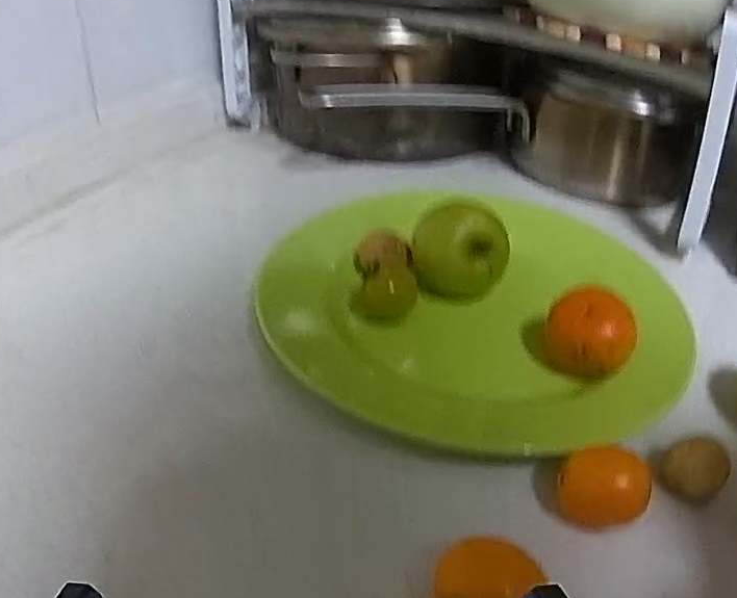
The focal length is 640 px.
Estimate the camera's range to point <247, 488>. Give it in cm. Close to 23.3cm.
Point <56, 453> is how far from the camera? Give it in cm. Looks like 24.3cm.
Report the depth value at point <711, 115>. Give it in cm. Roughly 33.4cm from the viewpoint.
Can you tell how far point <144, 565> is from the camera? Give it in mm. Its depth is about 201mm.
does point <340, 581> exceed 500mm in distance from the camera nope
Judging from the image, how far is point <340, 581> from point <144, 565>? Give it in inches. Just about 2.8in.
